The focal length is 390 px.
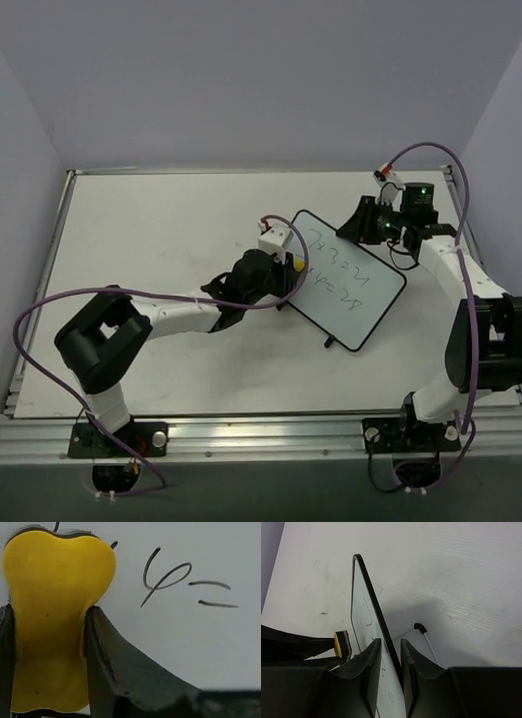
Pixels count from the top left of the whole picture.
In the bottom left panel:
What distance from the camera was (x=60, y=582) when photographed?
133mm

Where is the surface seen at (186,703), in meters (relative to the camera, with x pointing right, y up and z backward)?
(0.005, -0.008, -0.038)

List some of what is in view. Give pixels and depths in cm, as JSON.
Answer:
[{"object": "yellow bone-shaped eraser", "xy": [56, 582], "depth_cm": 13.2}]

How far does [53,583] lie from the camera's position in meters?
0.13

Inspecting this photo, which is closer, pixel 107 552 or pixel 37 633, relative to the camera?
pixel 37 633

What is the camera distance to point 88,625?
0.13 m

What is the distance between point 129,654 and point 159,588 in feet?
0.32

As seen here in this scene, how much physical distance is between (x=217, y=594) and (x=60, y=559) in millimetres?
101

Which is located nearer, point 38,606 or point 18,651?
point 18,651

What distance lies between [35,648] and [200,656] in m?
0.14

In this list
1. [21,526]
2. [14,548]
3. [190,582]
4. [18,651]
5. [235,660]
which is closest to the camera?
[18,651]

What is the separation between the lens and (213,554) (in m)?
0.20

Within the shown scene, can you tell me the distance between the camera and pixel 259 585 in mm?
210

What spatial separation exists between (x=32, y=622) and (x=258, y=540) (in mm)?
127

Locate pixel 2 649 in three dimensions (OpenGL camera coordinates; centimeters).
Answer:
(-3.5, -0.8, -10.3)

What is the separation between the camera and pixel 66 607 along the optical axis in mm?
137

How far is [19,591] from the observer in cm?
13.0

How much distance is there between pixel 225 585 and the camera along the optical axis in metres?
0.20
